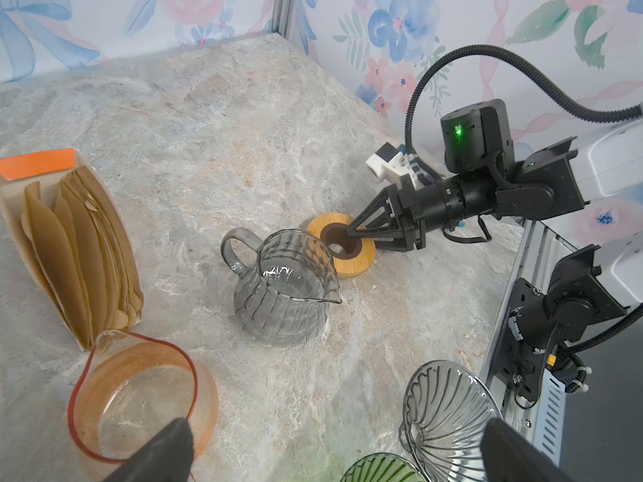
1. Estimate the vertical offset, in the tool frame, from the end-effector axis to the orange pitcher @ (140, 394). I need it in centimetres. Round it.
down: 14cm
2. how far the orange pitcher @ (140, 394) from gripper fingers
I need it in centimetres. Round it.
27cm
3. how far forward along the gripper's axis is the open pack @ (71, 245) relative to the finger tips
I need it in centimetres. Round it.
16cm
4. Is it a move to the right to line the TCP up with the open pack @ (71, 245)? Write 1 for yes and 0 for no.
0
